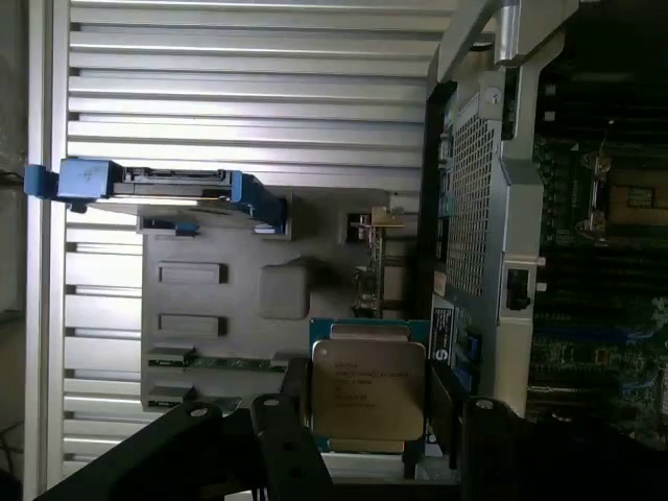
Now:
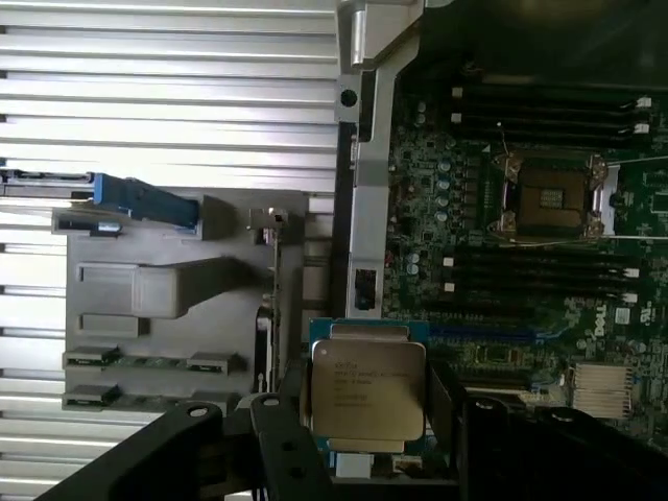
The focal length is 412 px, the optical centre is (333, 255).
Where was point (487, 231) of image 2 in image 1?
[575, 230]
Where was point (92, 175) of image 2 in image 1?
[224, 173]
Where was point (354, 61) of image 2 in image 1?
[500, 57]
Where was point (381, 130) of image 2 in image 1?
[524, 128]
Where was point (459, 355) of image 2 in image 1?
[545, 355]
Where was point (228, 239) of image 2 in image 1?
[312, 238]
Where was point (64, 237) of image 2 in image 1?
[140, 236]
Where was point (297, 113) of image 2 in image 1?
[380, 111]
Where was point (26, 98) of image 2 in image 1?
[102, 96]
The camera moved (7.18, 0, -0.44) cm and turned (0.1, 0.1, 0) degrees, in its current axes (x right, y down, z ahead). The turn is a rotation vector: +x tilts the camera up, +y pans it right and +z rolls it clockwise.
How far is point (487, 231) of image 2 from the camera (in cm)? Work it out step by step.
In image 1: (575, 230)
Lens distortion: small
Corrected for the turn = (575, 230) rotated by (-0.1, -0.1, 0) degrees = (574, 231)
Shift in x = 574 - 487 = 87 px
Pixels from centre = 574 - 333 = 241 px
Depth = (focal length * move right - pixels from centre * move ahead) / shift = (412 * 7.18 - 241 * (-0.44)) / 87 = (2958.16 - (-106.04)) / 87 = 3064.2 / 87 = 35.2 cm
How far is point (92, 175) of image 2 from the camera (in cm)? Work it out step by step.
In image 1: (224, 173)
Lens distortion: small
Corrected for the turn = (224, 173) rotated by (-0.1, -0.1, 0) degrees = (223, 174)
Shift in x = 223 - 92 = 131 px
Pixels from centre = 223 - 333 = -110 px
Depth = (focal length * move right - pixels from centre * move ahead) / shift = (412 * 7.18 - (-110) * (-0.44)) / 131 = (2958.16 - 48.4) / 131 = 2909.76 / 131 = 22.2 cm
